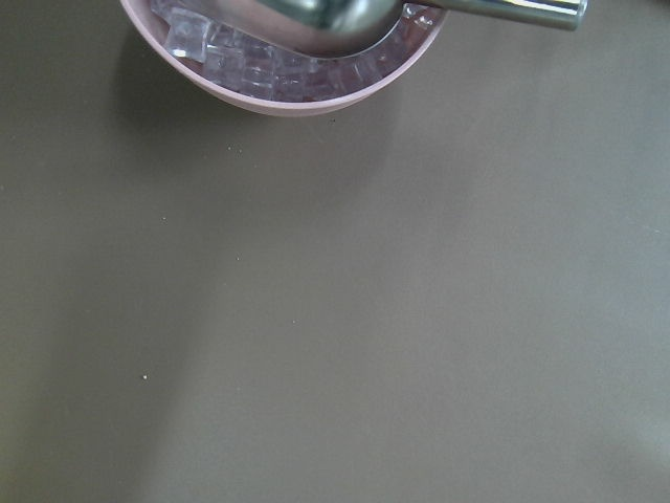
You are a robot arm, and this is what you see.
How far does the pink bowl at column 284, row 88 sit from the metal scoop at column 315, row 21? Looks like 4.8 cm.
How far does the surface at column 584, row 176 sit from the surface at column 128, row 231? Looks like 35.3 cm.
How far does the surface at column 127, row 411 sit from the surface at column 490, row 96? Looks like 35.6 cm.
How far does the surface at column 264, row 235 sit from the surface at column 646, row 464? Looks like 35.1 cm.
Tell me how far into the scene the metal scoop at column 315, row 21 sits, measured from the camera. That's 27.0 cm.
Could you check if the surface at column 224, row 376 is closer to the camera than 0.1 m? No.
